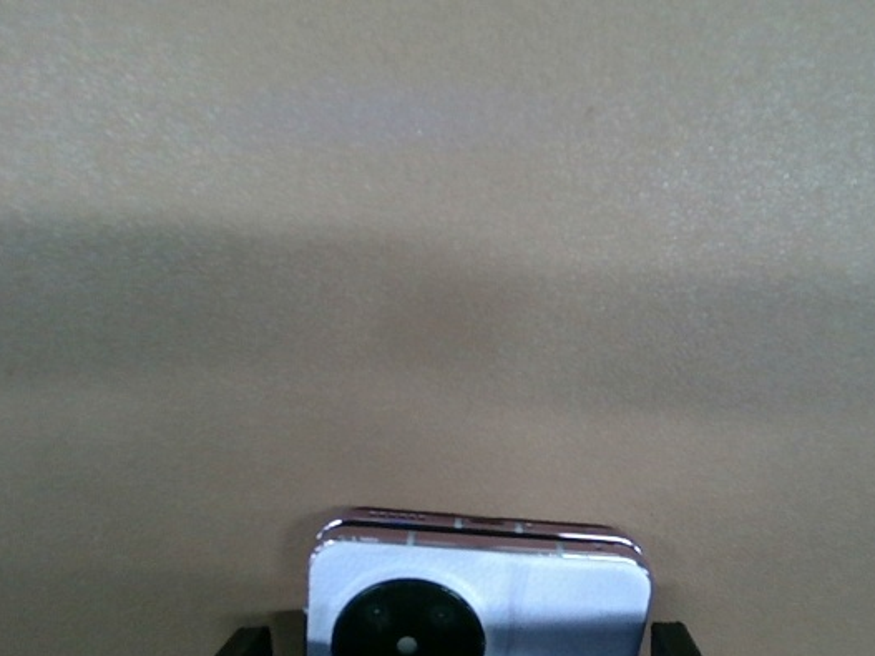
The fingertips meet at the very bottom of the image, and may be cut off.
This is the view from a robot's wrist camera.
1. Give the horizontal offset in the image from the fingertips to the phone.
Right by 0.4 cm
